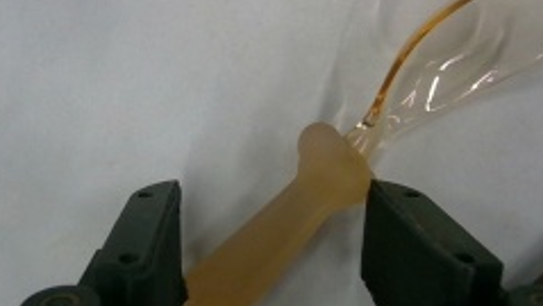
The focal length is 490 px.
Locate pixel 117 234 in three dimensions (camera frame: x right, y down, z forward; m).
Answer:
(-0.024, 0.013, 0.075)

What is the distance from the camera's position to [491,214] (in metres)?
0.115

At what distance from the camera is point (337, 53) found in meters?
0.111

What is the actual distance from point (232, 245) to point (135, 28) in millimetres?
53

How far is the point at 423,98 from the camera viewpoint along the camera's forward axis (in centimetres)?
11.2

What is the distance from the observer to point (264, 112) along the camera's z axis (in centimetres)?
11.1

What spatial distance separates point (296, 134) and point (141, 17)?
0.043 meters

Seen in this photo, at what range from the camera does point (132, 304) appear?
64 mm

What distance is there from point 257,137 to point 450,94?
1.71 inches

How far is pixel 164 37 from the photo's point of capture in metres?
0.109

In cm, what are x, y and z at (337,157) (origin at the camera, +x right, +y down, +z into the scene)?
(1.3, 0.1, 10.0)

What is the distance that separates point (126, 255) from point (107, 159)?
0.047 meters

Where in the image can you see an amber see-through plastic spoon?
(264, 255)

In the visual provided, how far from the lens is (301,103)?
0.111 m

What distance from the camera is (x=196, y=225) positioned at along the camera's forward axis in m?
0.112
